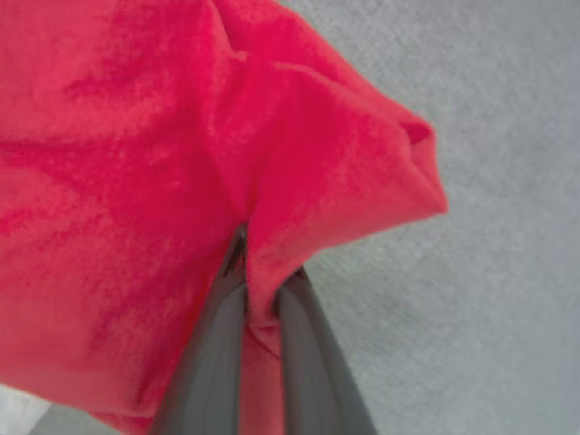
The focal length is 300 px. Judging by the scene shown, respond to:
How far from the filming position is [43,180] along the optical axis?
82 mm

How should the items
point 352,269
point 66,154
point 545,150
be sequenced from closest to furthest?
point 66,154 < point 352,269 < point 545,150

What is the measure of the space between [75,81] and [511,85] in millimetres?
193

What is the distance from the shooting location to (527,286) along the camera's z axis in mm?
186

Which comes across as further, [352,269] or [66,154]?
[352,269]

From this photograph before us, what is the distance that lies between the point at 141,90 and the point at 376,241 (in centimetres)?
11.1

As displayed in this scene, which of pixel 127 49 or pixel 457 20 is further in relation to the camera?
pixel 457 20

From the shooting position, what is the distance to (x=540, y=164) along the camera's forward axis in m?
0.174

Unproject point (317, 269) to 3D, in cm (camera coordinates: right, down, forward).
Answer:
(1.2, 2.3, 13.1)

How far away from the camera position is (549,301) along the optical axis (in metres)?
0.198

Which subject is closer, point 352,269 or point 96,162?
point 96,162

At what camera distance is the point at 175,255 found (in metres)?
0.096

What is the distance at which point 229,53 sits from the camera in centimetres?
9.1

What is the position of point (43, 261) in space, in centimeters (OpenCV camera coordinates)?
(-7.7, 1.4, 8.4)

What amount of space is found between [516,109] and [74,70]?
19.8 centimetres

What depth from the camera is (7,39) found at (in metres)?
0.074

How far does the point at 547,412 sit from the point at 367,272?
0.704ft

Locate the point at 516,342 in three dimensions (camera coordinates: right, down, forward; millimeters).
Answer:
(138, 77, 192)

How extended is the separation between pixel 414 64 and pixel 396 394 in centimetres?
16.4

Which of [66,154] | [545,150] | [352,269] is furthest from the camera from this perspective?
[545,150]

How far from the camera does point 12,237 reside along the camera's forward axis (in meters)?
0.080

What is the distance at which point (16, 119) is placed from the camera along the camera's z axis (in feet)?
0.254
